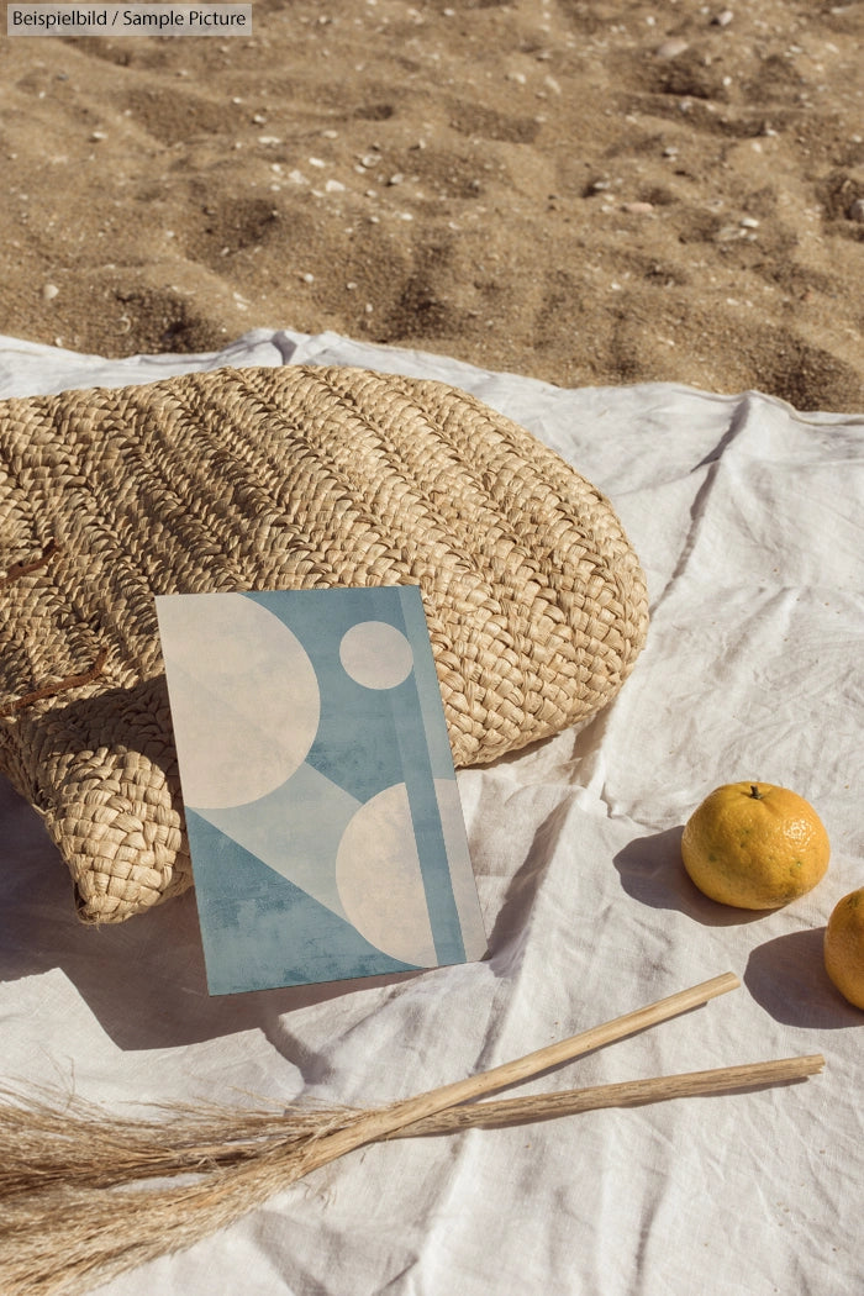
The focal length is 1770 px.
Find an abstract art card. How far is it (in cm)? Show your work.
Location: (319, 784)
Edge pixels: (272, 594), (362, 975)
Apparent size = √((362 - 272)² + (975 - 594)²) = 391 px
Actual size ≈ 19.0 cm
Depth = focal length · actual size / apparent size = 1770 · 19.0 / 391 = 86.0 cm
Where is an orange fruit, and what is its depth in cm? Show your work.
Location: (754, 846)
Edge pixels: (681, 841), (830, 851)
Apparent size = √((830 - 681)² + (851 - 841)²) = 149 px
Actual size ≈ 7.4 cm
Depth = focal length · actual size / apparent size = 1770 · 7.4 / 149 = 87.9 cm
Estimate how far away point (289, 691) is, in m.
0.877
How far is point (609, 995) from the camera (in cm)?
86.2
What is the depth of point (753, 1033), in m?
0.845
